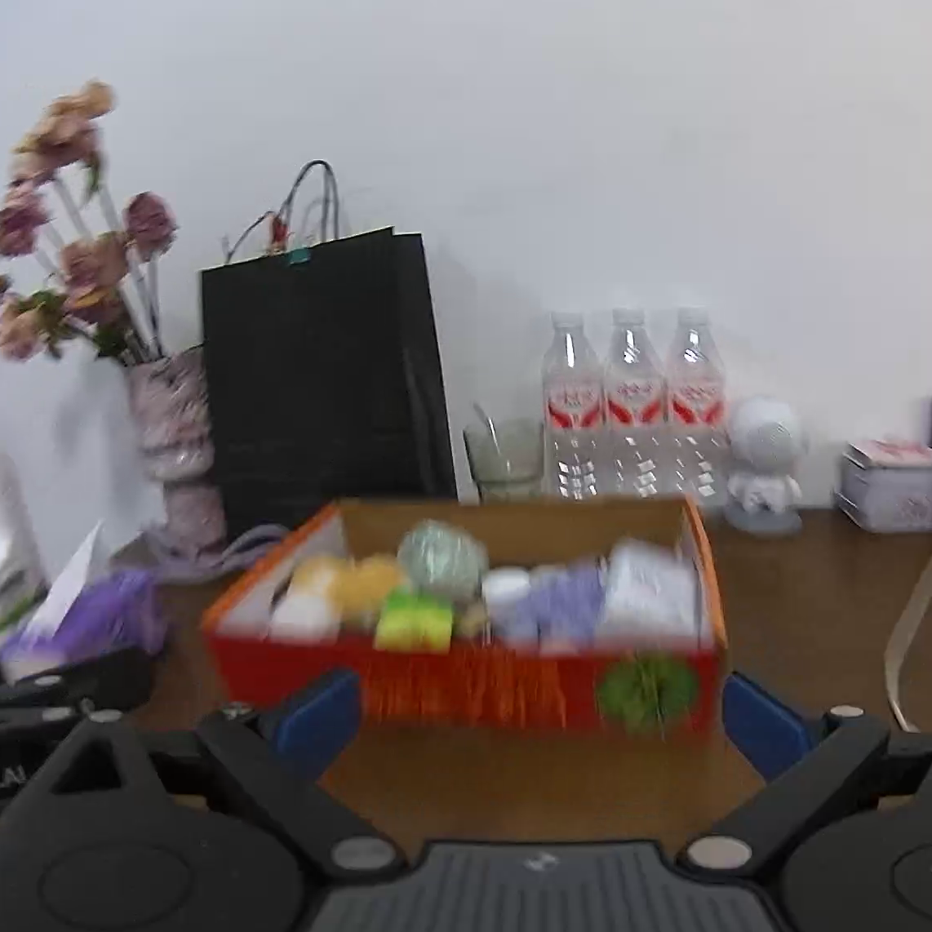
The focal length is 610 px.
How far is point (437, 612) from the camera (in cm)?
41.1
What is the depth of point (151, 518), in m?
0.793
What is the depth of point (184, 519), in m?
0.651
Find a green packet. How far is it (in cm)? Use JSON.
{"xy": [416, 622], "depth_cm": 39.5}
